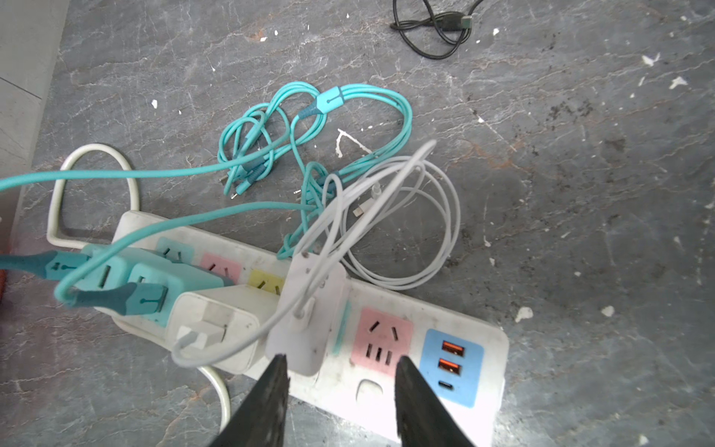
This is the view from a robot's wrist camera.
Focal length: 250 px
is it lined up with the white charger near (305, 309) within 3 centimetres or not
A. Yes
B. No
A
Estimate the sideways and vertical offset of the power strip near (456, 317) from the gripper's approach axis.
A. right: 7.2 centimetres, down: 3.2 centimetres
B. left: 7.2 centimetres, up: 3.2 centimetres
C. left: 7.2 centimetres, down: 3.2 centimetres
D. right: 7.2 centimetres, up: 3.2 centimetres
A
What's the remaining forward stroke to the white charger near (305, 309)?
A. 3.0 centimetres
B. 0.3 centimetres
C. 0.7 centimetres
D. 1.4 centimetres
A
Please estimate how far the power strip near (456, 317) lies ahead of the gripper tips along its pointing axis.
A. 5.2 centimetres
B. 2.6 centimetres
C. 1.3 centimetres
A
